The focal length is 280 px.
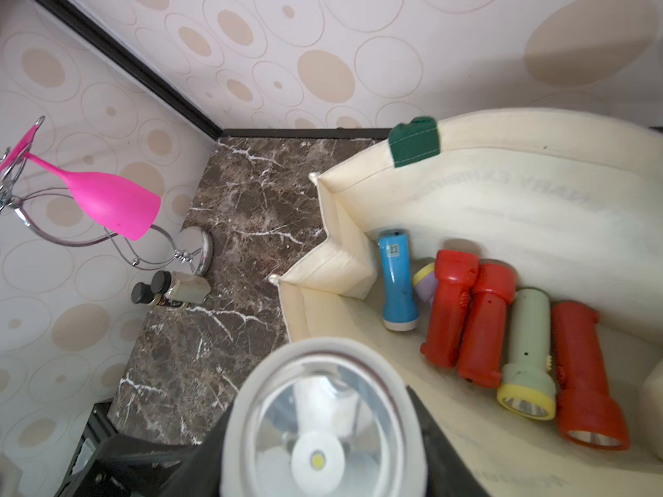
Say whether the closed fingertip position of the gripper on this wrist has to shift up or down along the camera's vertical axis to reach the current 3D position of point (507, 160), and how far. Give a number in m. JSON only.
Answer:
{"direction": "up", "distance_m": 0.116}

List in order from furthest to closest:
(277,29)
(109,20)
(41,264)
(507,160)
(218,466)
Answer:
1. (41,264)
2. (109,20)
3. (277,29)
4. (507,160)
5. (218,466)

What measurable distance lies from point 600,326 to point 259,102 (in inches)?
25.62

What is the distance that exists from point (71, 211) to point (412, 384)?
2.357ft

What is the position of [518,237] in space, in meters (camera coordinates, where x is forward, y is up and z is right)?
(0.284, 0.010, 0.187)

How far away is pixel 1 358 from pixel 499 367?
2.792ft

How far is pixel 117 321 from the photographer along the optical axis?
680 millimetres

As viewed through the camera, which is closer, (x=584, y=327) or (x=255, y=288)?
(x=584, y=327)

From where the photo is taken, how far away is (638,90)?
12.68 inches

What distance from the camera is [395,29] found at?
353mm

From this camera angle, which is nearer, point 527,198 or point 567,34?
point 527,198

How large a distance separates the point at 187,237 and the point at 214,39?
1.291 feet

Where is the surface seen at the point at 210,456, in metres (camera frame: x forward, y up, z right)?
(0.065, -0.046, -0.029)

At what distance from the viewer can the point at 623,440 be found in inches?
8.96

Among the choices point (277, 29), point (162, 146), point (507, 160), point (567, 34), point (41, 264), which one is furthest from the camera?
point (162, 146)

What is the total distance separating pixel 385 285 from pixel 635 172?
23.9 centimetres

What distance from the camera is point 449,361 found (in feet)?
0.99

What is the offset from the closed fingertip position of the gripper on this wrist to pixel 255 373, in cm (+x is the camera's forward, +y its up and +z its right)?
(-2.2, 1.9, -1.8)

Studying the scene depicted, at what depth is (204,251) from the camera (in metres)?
0.62

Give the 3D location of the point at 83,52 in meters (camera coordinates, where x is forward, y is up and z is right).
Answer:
(0.535, 0.362, -0.493)

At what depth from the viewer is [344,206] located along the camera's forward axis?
284mm

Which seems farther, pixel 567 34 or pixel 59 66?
pixel 59 66

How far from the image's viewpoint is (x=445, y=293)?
12.41 inches

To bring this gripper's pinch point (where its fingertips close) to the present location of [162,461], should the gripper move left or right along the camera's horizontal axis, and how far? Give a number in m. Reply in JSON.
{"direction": "left", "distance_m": 0.135}

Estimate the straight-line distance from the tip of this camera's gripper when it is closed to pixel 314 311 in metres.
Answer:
0.17

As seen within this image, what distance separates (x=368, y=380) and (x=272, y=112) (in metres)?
0.65

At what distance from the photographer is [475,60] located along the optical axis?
355 millimetres
